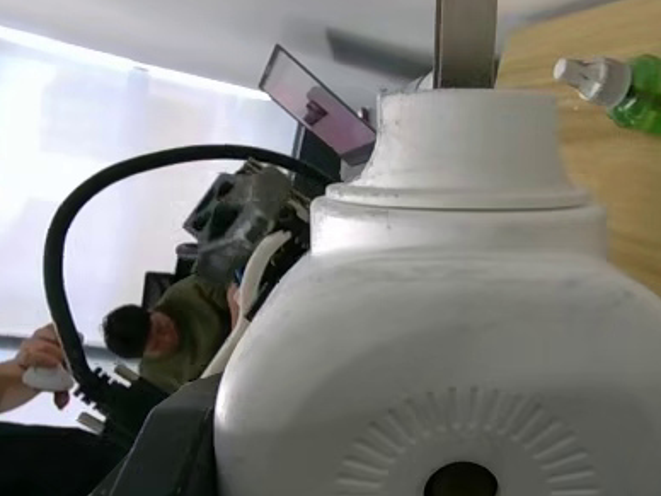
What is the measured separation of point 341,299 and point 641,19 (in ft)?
1.518

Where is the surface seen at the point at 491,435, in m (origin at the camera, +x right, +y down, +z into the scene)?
(0.016, 0.019, 0.066)

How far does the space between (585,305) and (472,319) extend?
0.012m

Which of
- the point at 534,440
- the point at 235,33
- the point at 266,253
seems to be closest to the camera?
the point at 534,440

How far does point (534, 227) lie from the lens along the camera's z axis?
6.9cm

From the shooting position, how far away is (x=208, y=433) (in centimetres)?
7.4

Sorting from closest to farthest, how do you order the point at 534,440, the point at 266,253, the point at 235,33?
1. the point at 534,440
2. the point at 266,253
3. the point at 235,33

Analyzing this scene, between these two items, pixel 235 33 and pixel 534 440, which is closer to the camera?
pixel 534 440

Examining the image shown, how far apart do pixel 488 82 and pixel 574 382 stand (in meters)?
0.040

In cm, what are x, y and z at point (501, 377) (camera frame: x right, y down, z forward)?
(1.7, 1.3, 6.4)

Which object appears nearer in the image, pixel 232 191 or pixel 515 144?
pixel 515 144

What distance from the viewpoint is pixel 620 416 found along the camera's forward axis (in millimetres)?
64

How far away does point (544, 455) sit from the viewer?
65mm

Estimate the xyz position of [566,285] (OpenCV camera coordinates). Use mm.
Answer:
(24, 4, 66)

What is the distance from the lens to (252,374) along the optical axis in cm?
6.9

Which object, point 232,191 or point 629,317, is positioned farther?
point 232,191

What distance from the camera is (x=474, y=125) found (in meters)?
0.072

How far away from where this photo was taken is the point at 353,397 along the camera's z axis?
0.066 metres

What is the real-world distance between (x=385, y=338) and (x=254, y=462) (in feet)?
0.063

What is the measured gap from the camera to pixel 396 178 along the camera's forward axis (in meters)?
0.075

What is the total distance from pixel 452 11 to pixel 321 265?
0.036m

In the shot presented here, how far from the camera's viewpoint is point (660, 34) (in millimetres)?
424
